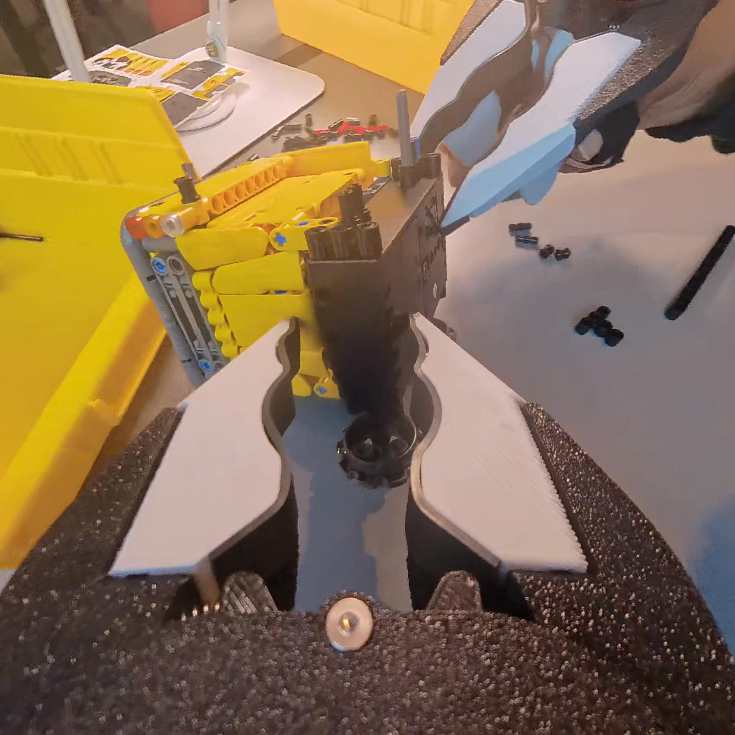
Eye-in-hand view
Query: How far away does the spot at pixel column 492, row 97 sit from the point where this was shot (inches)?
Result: Somewhere near 8.3 inches.
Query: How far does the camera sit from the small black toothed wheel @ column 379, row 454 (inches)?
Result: That's 6.2 inches.
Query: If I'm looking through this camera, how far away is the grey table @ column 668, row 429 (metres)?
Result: 0.223 metres from the camera.
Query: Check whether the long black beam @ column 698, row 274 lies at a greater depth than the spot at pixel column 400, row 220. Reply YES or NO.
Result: YES
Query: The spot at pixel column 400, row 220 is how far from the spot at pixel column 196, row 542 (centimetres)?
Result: approx 12.0 centimetres
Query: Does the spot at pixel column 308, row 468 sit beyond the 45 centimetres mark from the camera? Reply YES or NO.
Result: NO
